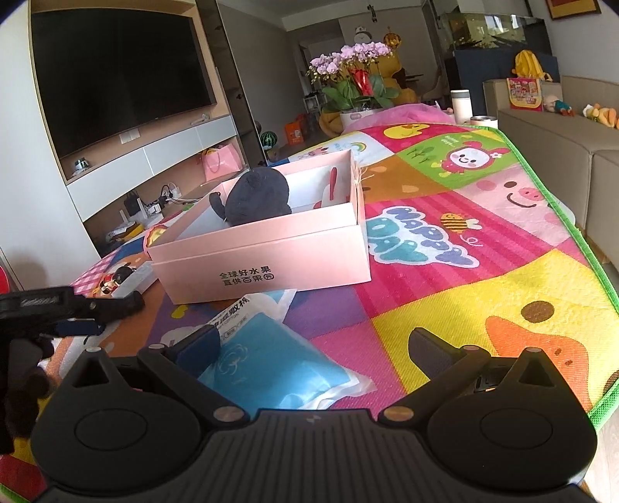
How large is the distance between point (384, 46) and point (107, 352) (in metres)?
1.432

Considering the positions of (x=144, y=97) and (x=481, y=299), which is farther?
(x=144, y=97)

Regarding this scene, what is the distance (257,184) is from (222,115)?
232.0cm

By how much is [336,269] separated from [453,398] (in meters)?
0.167

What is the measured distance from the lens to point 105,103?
1151 mm

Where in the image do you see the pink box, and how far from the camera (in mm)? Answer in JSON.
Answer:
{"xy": [263, 255], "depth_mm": 226}

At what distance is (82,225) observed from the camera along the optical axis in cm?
100.1

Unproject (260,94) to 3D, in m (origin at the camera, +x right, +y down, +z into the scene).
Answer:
(-0.738, -2.299, 3.490)

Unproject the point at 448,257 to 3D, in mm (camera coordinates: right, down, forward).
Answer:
(120, -3, 239)

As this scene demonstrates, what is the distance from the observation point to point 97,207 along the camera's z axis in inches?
43.26

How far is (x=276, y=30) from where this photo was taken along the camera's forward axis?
12.782 ft

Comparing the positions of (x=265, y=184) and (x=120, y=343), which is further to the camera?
(x=265, y=184)

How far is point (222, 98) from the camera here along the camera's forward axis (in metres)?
2.163

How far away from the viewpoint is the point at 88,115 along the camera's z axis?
3.451ft

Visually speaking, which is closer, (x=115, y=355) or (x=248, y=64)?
(x=115, y=355)

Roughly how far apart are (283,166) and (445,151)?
0.306 m

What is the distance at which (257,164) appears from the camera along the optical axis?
8.779 ft

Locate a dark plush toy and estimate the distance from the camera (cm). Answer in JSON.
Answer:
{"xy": [257, 197], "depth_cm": 33.7}

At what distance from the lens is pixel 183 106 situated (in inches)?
70.85
